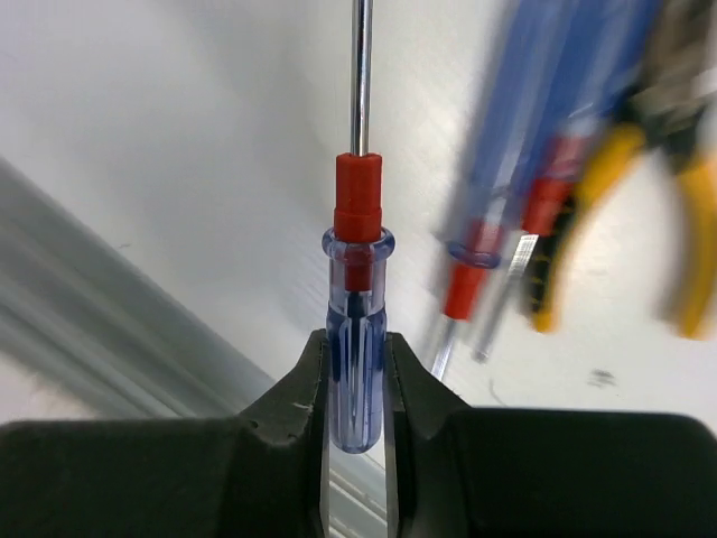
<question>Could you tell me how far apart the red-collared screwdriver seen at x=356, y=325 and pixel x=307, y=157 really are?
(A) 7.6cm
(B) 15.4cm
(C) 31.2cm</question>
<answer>(A) 7.6cm</answer>
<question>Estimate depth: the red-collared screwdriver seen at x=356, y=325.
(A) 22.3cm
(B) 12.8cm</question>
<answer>(B) 12.8cm</answer>
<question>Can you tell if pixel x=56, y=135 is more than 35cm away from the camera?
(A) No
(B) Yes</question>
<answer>(A) No</answer>
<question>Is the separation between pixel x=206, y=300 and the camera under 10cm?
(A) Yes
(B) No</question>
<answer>(B) No</answer>
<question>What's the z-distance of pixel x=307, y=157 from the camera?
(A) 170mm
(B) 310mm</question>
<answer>(A) 170mm</answer>
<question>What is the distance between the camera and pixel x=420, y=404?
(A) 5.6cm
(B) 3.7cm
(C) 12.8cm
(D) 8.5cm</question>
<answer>(D) 8.5cm</answer>
